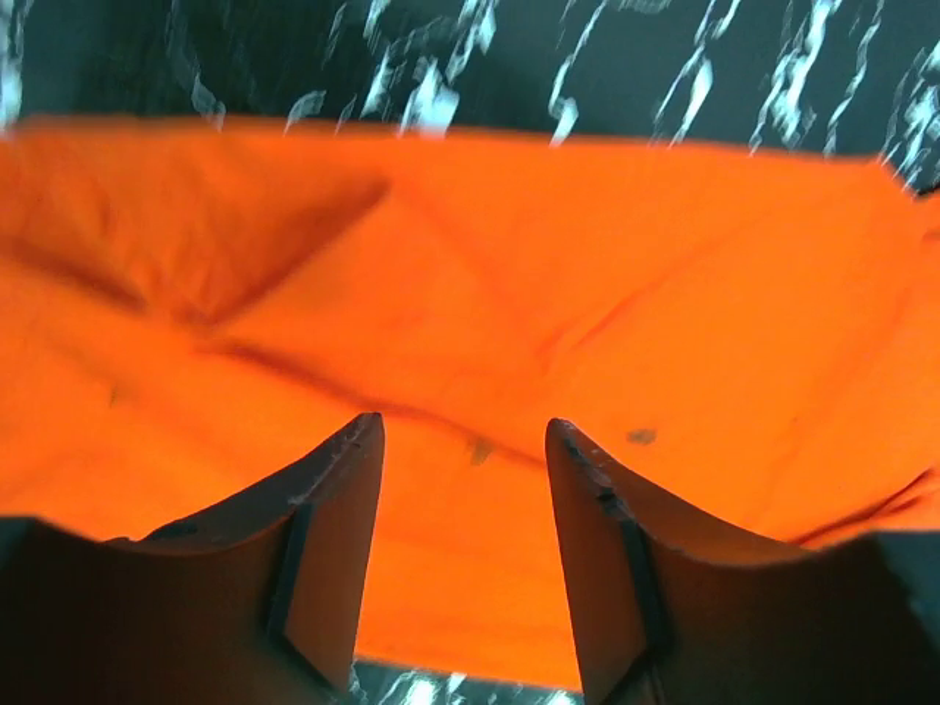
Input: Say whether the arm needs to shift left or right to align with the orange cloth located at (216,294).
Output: left
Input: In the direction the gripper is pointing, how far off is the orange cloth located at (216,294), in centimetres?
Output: 5.8 centimetres
